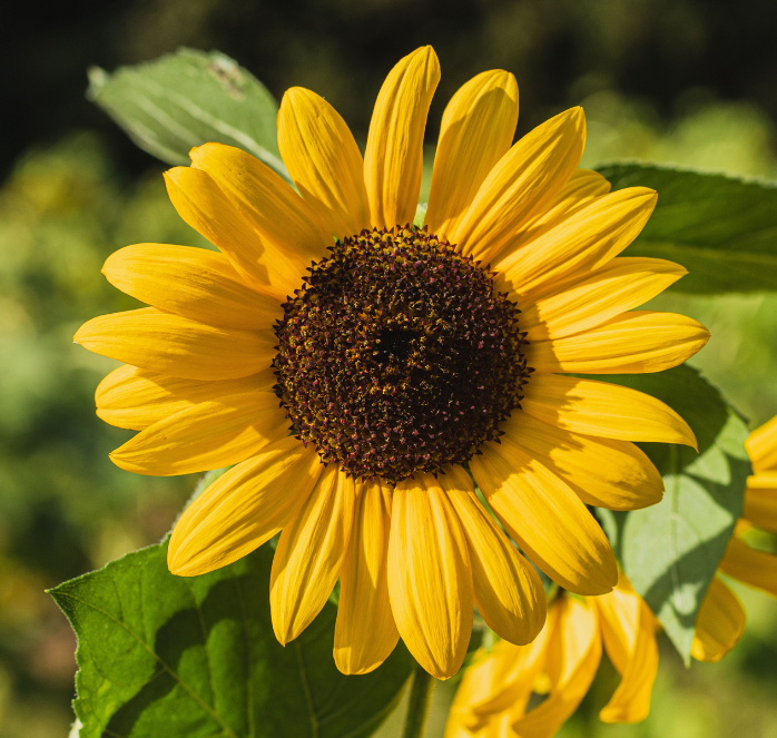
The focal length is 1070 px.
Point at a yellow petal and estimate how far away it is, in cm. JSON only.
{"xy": [429, 577], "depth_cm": 22.0}
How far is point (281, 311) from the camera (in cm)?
24.3
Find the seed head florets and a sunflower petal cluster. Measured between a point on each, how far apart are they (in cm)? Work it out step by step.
Seed head florets: pixel (399, 355), depth ~ 24.9 cm
Sunflower petal cluster: pixel (422, 510), depth ~ 23.2 cm
Offset across the image ~ 3.4 cm
Depth offset = 24.9 - 23.2 = 1.7 cm
Distance = sqrt(offset across the image**2 + depth offset**2) = sqrt(3.4**2 + 1.7**2) = 3.8 cm
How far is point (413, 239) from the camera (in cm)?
24.6
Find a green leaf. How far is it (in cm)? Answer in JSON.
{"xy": [686, 507], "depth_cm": 23.9}
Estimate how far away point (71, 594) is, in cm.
22.0
